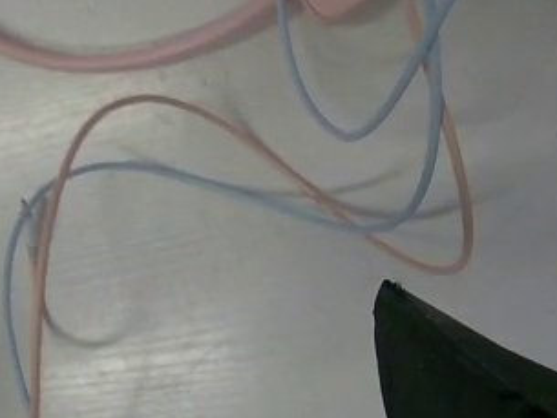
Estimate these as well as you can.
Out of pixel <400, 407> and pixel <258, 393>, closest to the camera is pixel <400, 407>.
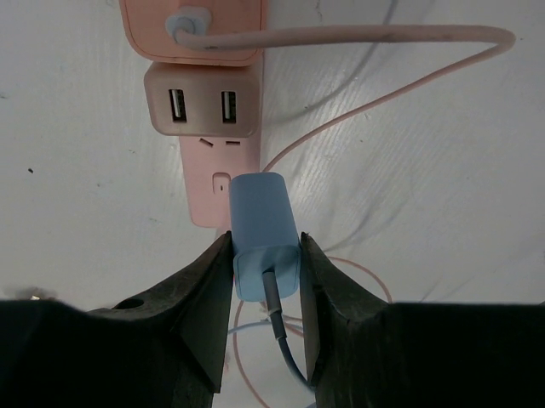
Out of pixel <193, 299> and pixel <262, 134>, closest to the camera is pixel <193, 299>.
